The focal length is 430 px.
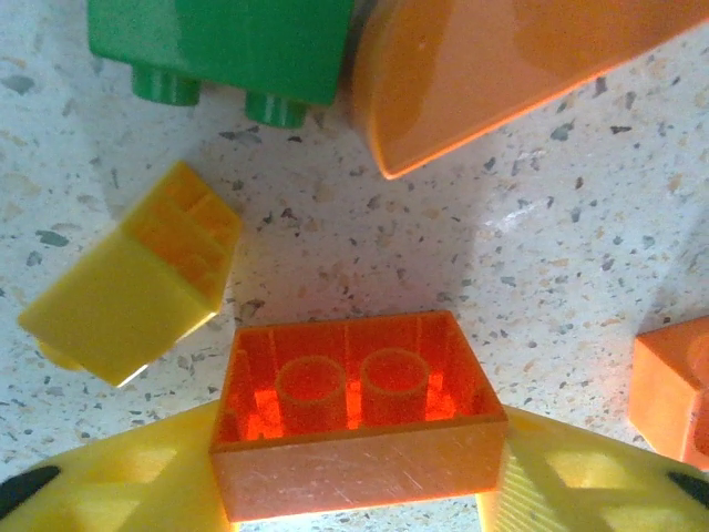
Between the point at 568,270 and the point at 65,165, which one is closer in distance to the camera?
the point at 65,165

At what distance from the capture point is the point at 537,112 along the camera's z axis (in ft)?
0.260

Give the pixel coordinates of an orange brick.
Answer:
(355, 384)

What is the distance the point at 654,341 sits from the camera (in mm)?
106

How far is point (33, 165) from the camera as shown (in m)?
0.073

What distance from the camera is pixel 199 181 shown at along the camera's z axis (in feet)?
0.246

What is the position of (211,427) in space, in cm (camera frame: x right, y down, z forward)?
(-2.6, 2.9, 7.7)

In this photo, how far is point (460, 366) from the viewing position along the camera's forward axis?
8.5 centimetres

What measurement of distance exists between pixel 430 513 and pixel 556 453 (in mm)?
80

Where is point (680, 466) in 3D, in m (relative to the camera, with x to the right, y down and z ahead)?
(0.048, 0.030, 0.063)

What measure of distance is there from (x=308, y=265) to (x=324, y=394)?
0.083 ft

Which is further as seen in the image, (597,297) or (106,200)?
(597,297)

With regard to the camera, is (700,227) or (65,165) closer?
(65,165)

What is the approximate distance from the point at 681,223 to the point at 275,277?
0.090 meters

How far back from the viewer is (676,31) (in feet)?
0.147

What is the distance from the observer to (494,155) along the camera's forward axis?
0.082 meters

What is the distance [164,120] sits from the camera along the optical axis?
0.072 metres

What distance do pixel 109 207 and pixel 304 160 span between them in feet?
0.119
